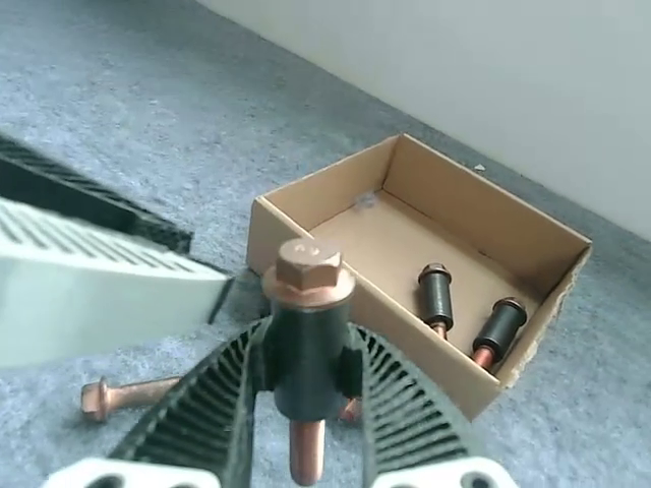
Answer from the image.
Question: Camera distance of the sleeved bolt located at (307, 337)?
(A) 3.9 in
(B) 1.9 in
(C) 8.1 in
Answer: A

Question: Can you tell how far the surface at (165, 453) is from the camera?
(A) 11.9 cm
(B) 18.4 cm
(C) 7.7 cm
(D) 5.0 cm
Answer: C

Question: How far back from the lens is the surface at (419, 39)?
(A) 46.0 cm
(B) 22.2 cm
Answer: A

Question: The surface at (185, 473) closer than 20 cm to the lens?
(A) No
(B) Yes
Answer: B

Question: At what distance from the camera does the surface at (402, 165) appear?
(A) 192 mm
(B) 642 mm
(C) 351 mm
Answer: C

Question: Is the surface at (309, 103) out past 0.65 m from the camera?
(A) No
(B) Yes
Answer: A

